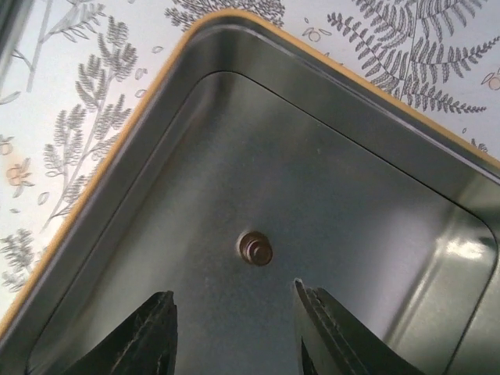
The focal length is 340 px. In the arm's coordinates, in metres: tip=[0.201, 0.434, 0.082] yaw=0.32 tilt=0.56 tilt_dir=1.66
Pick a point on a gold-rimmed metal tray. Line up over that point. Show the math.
Gold-rimmed metal tray: at (267, 148)
Where the gripper would land: (225, 274)
Offset right in the picture ~ 0.022 m
Offset up in the picture ~ 0.062 m
Picture right, in the arm's axes = (cos(yaw), sin(yaw)) = (cos(0.32), sin(0.32)) = (0.949, 0.315)
Picture up, in the arm's axes = (-sin(yaw), cos(yaw)) = (-0.315, 0.949)
Move = offset right * picture right + offset up * picture up = 0.022 * (0.949, 0.315) + 0.062 * (-0.315, 0.949) = (0.001, 0.066) m
Target = tip + move = (0.201, 0.434) + (0.001, 0.066) = (0.202, 0.500) m
Distance to move = sqrt(0.001**2 + 0.066**2) = 0.066 m
Already lined up (within 0.02 m)? 0.066 >= 0.02, so no
